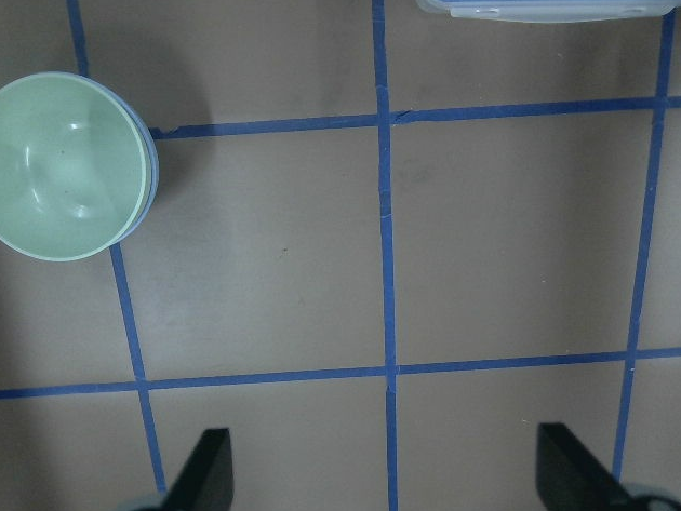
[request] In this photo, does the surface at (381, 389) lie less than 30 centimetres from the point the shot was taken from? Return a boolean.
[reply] False
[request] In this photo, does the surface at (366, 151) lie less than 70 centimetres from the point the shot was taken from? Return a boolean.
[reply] True
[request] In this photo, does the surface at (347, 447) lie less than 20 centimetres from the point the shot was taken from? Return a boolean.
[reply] False
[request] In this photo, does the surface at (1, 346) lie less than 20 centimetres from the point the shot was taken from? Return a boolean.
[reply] False
